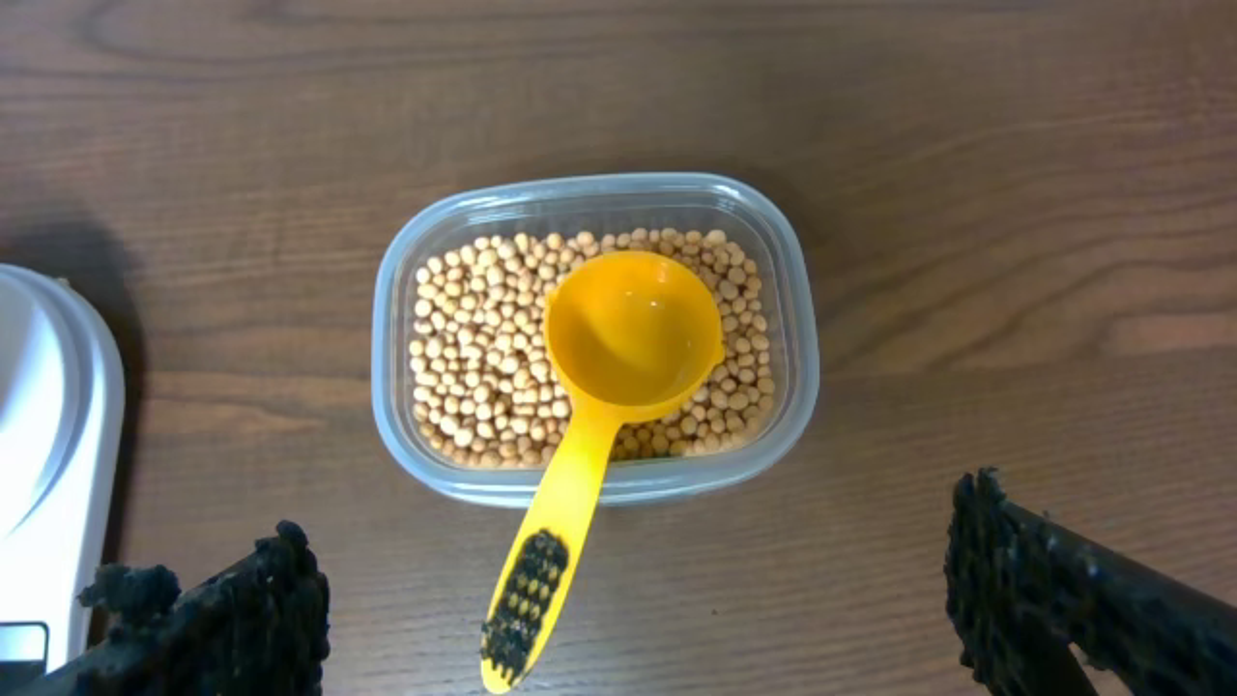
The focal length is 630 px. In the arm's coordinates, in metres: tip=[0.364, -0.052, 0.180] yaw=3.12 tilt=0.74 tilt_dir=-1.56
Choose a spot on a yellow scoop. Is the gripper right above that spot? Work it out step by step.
Yellow scoop: at (632, 319)
Where the gripper would land: (627, 555)
Gap right in the image ≈ 0.003 m
Gap up in the image ≈ 0.087 m
Image right, in the arm's axes = (cos(yaw), sin(yaw)) = (cos(3.12), sin(3.12)) = (-1.000, 0.022)
Image up, in the arm's axes = (-sin(yaw), cos(yaw)) = (-0.022, -1.000)
Move = gap right × image right + gap up × image up = 0.003 × (-1.000, 0.022) + 0.087 × (-0.022, -1.000) = (-0.005, -0.087) m
Target = tip + move = (0.364, -0.052) + (-0.005, -0.087) = (0.359, -0.139) m
Distance to move = √((-0.005)² + (-0.087)²) = 0.087 m
Lined up (within 0.02 m)? 0.087 ≥ 0.02, so no
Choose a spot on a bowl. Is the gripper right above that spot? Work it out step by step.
Bowl: at (607, 203)
Where the gripper would land: (627, 555)
Gap right in the image ≈ -0.007 m
Gap up in the image ≈ 0.131 m
Image right, in the arm's axes = (cos(yaw), sin(yaw)) = (cos(3.12), sin(3.12)) = (-1.000, 0.022)
Image up, in the arm's axes = (-sin(yaw), cos(yaw)) = (-0.022, -1.000)
Move = gap right × image right + gap up × image up = -0.007 × (-1.000, 0.022) + 0.131 × (-0.022, -1.000) = (0.004, -0.131) m
Target = tip + move = (0.364, -0.052) + (0.004, -0.131) = (0.368, -0.183) m
Distance to move = √(0.004² + (-0.131)²) = 0.131 m
Lined up (within 0.02 m)? 0.131 ≥ 0.02, so no
